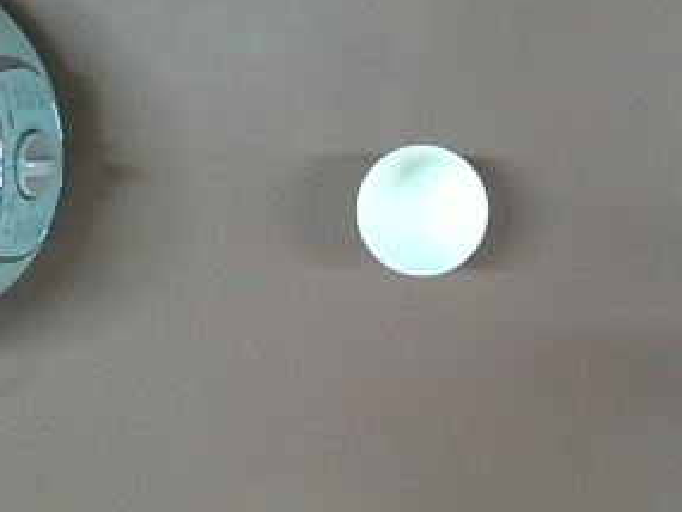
Checking the surface at column 1, row 194 against the surface at column 489, row 467, the farther from the camera turns out to be the surface at column 489, row 467.
As the crow flies, the surface at column 242, row 56 to the surface at column 515, row 245 is 22.2cm.
The camera is separated from the surface at column 22, row 5 by 63.7cm.
